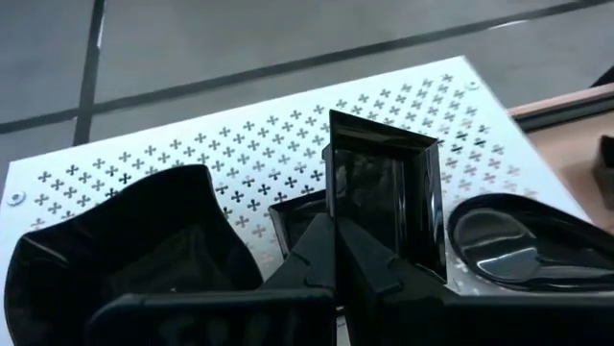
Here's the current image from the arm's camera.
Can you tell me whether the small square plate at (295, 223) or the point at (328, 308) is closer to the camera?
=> Should be the point at (328, 308).
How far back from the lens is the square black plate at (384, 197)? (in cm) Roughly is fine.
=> About 13 cm.
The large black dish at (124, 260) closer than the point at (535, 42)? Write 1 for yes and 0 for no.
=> 1
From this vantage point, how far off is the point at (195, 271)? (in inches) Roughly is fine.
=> About 6 in.
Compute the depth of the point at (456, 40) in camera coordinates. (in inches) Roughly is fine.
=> Roughly 68 in.
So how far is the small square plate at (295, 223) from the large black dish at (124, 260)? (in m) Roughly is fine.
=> Roughly 0.09 m in a straight line.
